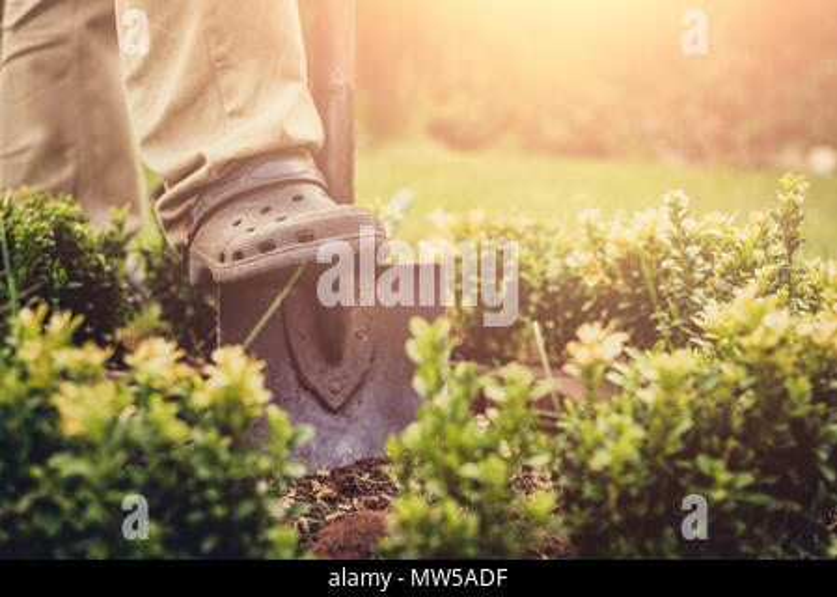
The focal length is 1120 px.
- Tell me how far into the scene the loose dirt clod near (351,536) sits, measured from the camera. Answer in mm. Tell me briefly.
- Estimated at 867 millimetres.
- Determine the distance from the gray rubber shoe near (269,222) to the loose dirt clod near (351,536). Answer in mm. Answer in a sentence.
- That's roughly 302 millimetres.
- Say whether the gray rubber shoe is located less than 500 millimetres from the camera that shot this.
- no
- Which is farther from the spot the photo was taken from, pixel (491,342) or pixel (36,416)? Tell me briefly.
- pixel (491,342)
- What's the distance to the shovel blade from the camera position in mm? Tell me briefly.
- About 1119 millimetres.
- Judging from the image, how far is pixel (491,342) from the shovel blade near (297,381) in mm? Answer in a sentence.
- They're about 282 millimetres apart.
- dist pixel (235,249) to pixel (399,273) in mm? Answer in a sentence.
- The distance is about 196 millimetres.
